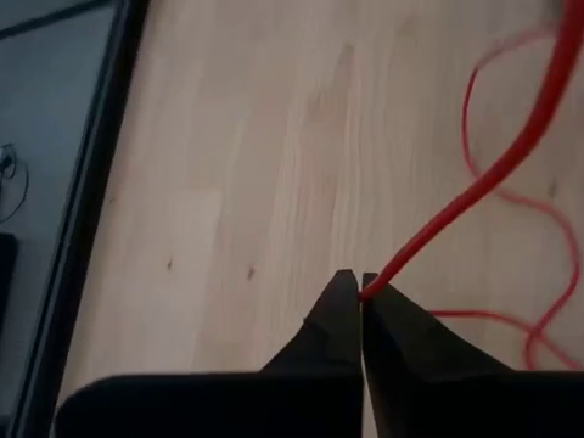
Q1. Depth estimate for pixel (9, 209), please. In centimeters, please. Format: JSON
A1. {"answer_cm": 197.8}

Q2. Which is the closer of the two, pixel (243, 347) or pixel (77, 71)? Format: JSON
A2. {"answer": "pixel (243, 347)"}

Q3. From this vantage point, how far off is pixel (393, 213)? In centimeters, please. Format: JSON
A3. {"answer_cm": 21.5}

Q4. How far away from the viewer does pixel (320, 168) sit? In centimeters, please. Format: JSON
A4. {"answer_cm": 24.5}

